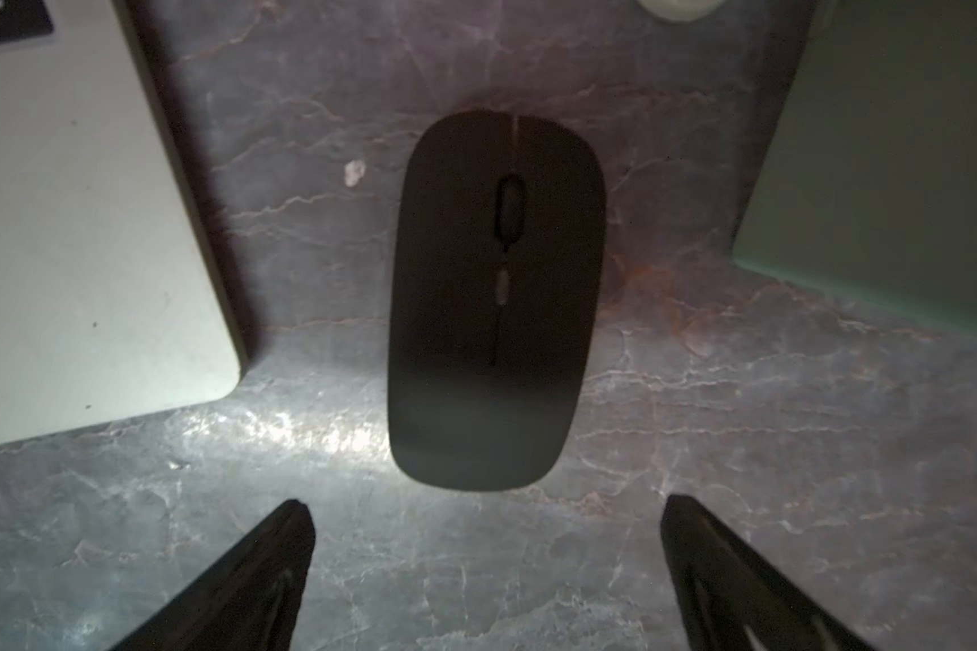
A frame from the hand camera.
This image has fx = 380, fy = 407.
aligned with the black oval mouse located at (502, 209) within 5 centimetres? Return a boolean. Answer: False
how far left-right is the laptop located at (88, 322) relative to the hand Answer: 11.3 centimetres to the left
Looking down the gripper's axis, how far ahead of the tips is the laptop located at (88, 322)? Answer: 3.1 centimetres
